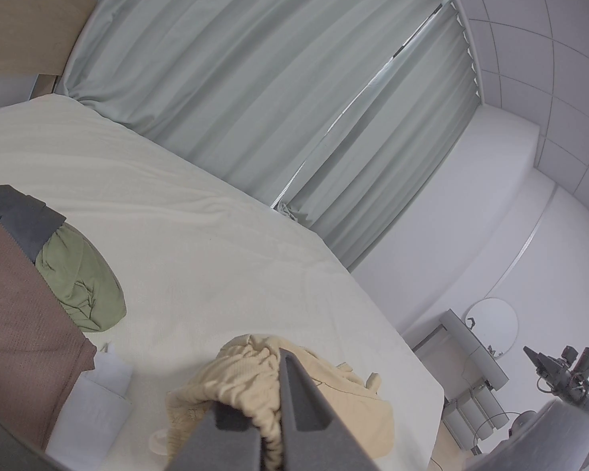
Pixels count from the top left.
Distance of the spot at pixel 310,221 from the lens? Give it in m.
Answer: 1.68
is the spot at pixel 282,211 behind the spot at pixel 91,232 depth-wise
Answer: yep
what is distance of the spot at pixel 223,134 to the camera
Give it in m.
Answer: 1.01
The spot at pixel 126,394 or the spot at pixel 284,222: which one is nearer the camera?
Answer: spot at pixel 126,394
